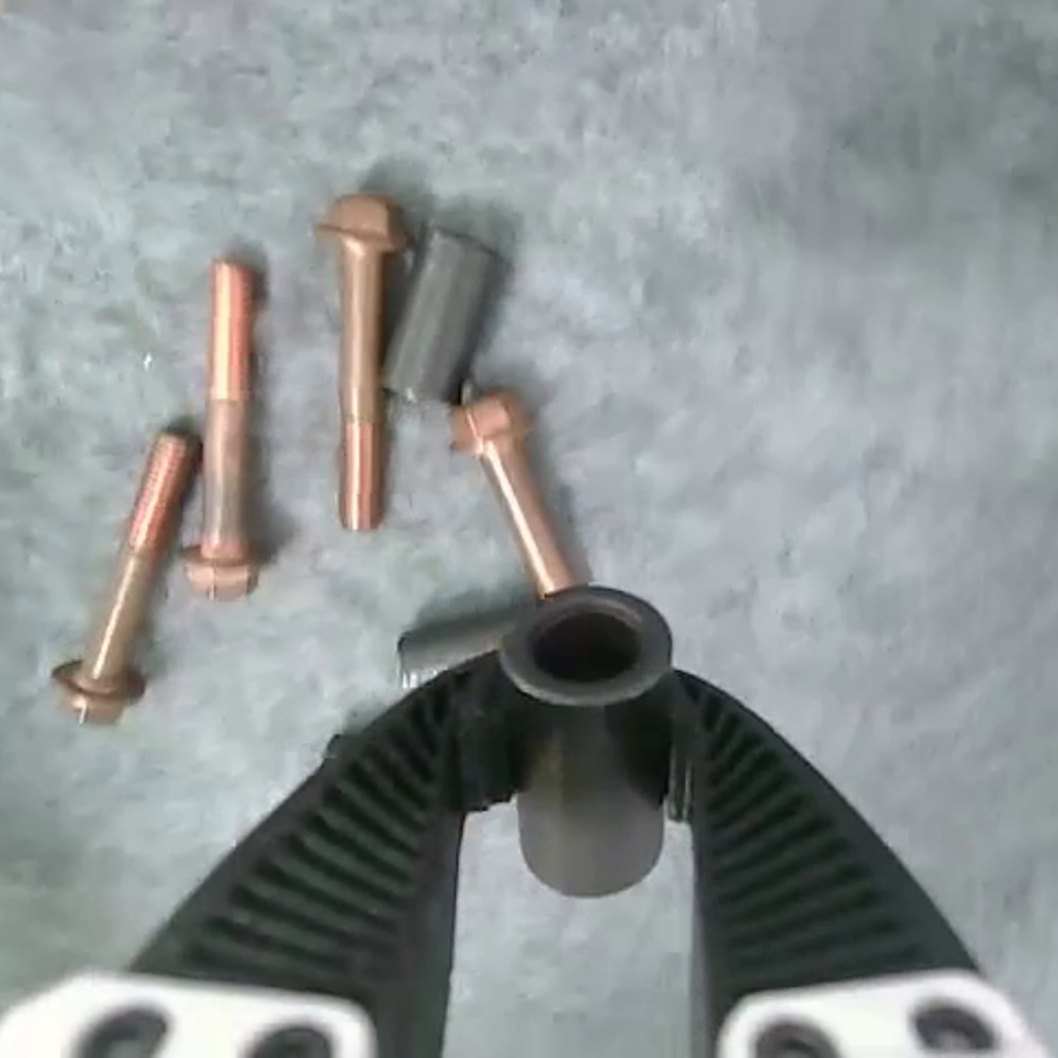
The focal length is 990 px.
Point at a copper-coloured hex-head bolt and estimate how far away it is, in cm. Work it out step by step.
Location: (102, 682)
Edge pixels: (81, 719), (197, 454)
Span in pixels = sqrt((197 - 81)^2 + (719 - 454)^2) = 289 px
Real span: about 6.9 cm
Depth = focal length * real span / span in pixels = 990 * 6.9 / 289 = 23.6 cm
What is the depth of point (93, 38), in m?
0.207
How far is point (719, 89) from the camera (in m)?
0.207
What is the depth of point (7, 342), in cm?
22.6
